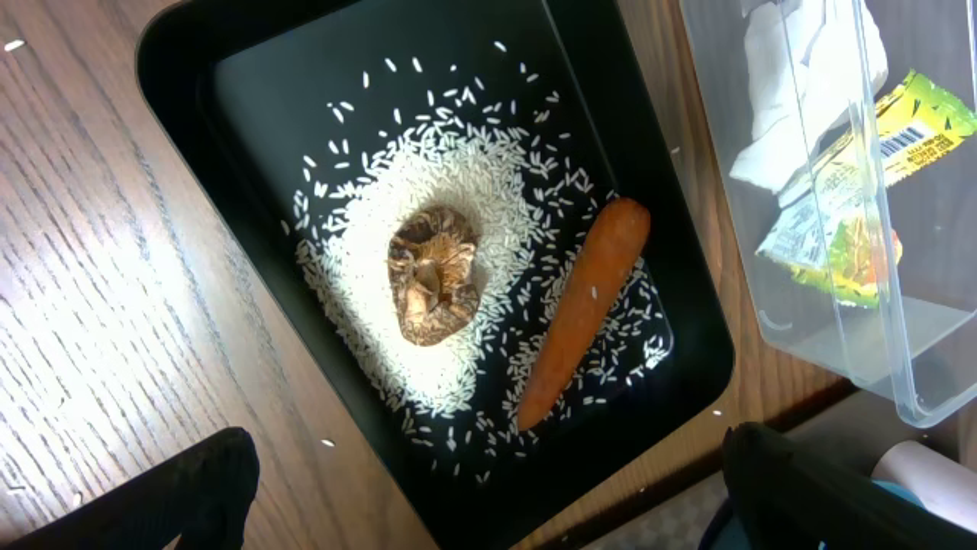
**Is the black tray @ 568,35 beyond where the jaws end up after a 4 inches advance along their pointing direction?**
yes

**Is the carrot @ 608,254 beyond where the jaws end up after a 5 inches advance along their pointing direction?**
yes

**gripper has to go left to reach the carrot @ 608,254?**
no

**For alignment with the black tray @ 568,35, how should the TCP move sideways and vertically in the tool frame? A rough figure will do.**
2 inches right / 3 inches up

